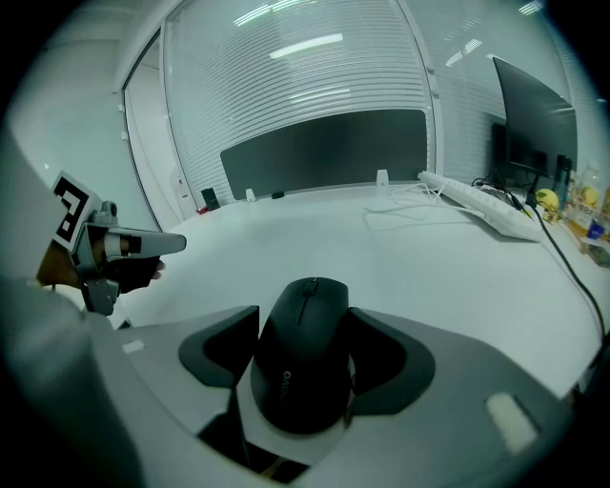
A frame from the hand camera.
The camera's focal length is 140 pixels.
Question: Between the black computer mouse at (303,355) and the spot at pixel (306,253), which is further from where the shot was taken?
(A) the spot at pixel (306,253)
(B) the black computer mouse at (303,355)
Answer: A

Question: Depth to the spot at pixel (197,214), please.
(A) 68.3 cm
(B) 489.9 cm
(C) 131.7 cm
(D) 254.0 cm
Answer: A

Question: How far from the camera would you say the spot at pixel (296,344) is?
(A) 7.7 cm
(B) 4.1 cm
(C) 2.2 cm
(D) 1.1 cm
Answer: A

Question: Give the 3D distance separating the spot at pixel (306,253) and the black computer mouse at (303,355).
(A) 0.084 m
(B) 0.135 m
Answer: B

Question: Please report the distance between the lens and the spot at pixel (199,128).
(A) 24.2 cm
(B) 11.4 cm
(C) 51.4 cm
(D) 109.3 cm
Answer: C

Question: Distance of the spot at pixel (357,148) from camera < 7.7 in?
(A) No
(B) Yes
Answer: A

